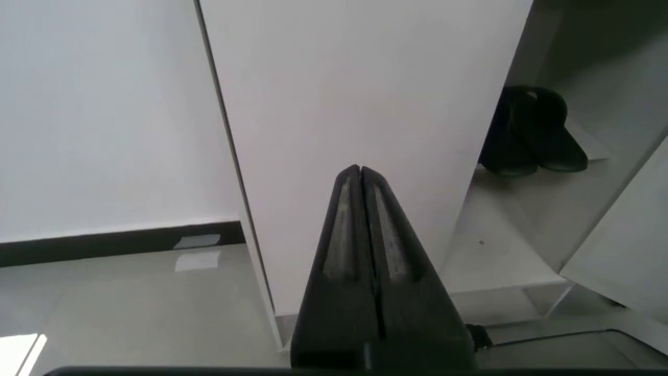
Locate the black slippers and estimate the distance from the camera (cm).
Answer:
[538, 132], 51.4 cm

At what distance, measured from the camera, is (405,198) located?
468 millimetres

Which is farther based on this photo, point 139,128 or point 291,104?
point 139,128

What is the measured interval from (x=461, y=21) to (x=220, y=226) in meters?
0.66

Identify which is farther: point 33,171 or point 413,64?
point 33,171

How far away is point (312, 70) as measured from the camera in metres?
0.34

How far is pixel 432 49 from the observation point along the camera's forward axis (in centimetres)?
34.0

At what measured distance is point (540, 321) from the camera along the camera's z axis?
738 millimetres

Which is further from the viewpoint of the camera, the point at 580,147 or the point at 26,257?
the point at 26,257

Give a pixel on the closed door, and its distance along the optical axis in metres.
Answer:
(355, 85), 0.361 metres

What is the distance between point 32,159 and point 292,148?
0.57 metres

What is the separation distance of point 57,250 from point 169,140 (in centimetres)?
44.1

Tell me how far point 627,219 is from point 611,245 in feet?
0.19

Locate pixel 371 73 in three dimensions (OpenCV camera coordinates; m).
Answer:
(0.040, -0.125, 0.354)

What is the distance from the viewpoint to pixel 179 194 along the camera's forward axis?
2.399 ft

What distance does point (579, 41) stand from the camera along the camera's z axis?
22.17 inches

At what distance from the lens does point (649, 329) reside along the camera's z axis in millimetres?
711

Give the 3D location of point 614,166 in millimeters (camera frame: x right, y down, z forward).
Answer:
(427, -39, 505)

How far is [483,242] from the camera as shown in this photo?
27.46 inches
